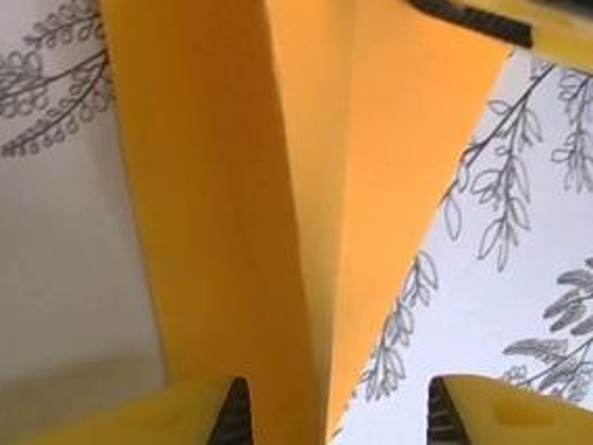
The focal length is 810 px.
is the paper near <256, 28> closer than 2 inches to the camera No
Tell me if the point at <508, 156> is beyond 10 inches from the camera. No
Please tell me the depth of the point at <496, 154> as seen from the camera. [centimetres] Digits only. 14.0
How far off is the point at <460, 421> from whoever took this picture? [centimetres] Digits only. 7.9
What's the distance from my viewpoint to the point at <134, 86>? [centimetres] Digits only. 9.9
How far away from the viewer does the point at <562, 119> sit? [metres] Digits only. 0.151
